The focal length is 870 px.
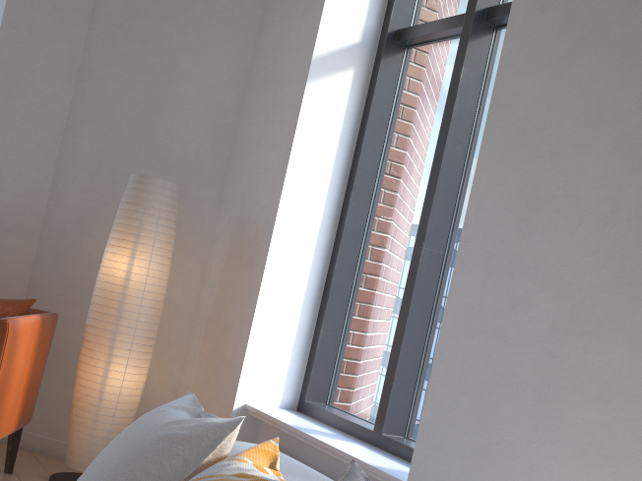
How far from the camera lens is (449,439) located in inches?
109

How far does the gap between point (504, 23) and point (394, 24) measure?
0.70 meters

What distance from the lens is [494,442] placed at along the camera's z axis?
2.61 m

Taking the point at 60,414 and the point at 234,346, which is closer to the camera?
the point at 234,346

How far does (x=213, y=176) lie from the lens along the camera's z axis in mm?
4633

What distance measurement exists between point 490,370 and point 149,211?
81.3 inches

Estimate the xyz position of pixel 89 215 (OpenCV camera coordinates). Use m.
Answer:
(-1.27, -0.13, 4.76)

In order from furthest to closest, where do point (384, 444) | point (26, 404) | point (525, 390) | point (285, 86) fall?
point (285, 86)
point (26, 404)
point (384, 444)
point (525, 390)

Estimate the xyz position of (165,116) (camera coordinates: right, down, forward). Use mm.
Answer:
(-839, -669, 4728)

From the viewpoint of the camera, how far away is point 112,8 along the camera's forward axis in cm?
487

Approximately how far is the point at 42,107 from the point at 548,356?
10.9ft

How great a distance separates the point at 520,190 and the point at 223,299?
77.7 inches

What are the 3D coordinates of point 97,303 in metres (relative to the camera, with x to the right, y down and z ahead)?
(-1.06, 0.30, 4.14)

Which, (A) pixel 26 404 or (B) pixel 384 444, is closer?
(B) pixel 384 444

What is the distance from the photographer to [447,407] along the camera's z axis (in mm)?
2809

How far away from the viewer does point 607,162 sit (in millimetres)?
2497

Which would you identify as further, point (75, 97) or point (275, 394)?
point (75, 97)

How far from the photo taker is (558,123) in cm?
269

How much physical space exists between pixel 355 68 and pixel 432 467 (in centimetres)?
212

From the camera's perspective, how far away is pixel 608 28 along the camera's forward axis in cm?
261

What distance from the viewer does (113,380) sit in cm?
409

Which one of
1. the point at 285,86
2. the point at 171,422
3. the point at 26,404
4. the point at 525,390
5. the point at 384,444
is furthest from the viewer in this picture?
the point at 285,86

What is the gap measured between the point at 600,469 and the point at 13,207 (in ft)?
11.6
